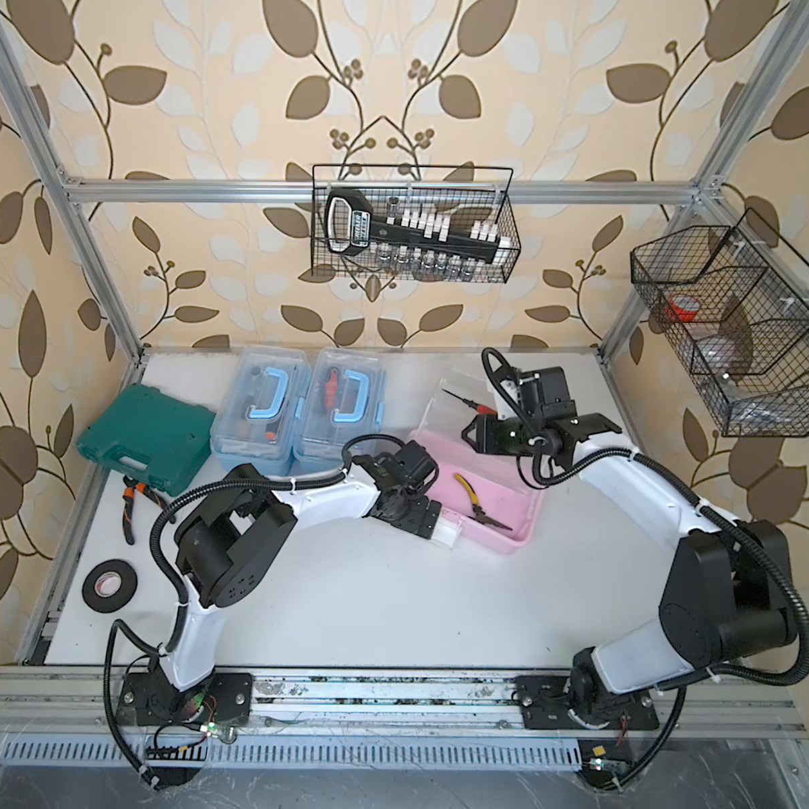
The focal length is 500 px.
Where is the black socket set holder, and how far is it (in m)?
(351, 229), 0.880 m
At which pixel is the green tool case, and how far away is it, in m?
(163, 439), 1.004 m
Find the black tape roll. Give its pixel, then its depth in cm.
(126, 592), 85.0 cm
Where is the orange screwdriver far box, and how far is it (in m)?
(330, 387), 1.055 m
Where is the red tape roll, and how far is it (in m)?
(680, 307), 0.821 m
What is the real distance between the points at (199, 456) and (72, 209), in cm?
53.2
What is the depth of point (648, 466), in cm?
55.6
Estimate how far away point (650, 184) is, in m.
0.932
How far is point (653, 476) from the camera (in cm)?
53.9
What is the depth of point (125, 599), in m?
0.847
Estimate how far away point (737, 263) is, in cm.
82.2
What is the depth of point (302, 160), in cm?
90.7
